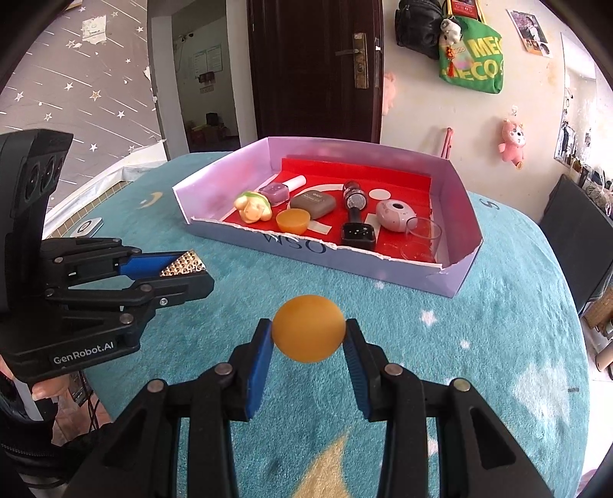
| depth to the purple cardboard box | 0.280 m |
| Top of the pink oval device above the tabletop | 0.026 m |
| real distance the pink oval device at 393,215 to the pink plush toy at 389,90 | 1.059 m |
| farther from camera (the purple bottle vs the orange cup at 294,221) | the purple bottle |
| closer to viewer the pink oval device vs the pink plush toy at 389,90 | the pink oval device |
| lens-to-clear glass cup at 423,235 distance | 0.247 m |
